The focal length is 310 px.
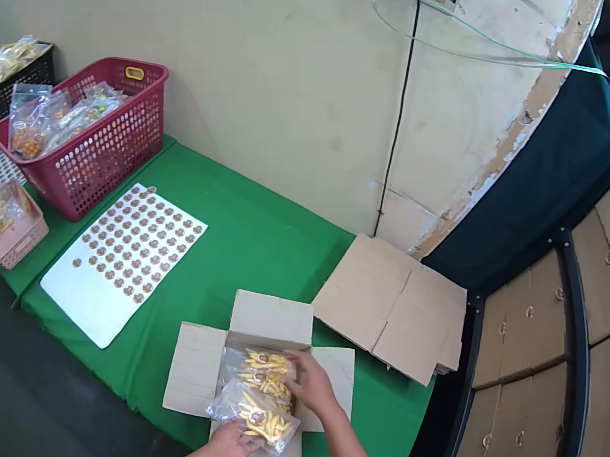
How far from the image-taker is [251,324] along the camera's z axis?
641mm

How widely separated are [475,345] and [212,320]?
2.467 ft

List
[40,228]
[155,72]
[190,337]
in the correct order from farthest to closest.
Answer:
[155,72] > [40,228] > [190,337]

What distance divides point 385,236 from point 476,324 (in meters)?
0.415

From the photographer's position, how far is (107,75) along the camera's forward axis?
872 millimetres

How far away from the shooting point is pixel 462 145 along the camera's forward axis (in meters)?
0.636

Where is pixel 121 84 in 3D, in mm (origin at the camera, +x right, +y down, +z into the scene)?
(-679, -567, 914)

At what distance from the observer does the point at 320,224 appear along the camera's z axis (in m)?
0.975

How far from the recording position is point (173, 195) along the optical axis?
912 millimetres

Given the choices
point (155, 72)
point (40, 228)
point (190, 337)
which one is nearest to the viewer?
point (190, 337)

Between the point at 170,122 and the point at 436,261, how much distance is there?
106.1 centimetres

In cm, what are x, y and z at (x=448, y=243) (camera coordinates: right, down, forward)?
(44.2, 4.2, 85.6)

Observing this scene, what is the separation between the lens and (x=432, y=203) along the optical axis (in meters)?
0.794

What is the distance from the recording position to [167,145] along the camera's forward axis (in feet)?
3.325

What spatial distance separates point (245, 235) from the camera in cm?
88.8

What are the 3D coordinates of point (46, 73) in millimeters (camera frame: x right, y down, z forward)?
(-1187, -770, 904)

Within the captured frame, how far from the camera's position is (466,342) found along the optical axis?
785 mm

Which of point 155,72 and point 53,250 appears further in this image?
point 155,72

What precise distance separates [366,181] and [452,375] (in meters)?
0.625

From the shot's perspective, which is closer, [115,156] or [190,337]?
[190,337]

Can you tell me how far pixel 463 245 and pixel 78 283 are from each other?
1.116m

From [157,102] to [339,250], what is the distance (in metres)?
0.740

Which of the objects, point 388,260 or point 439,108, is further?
point 388,260
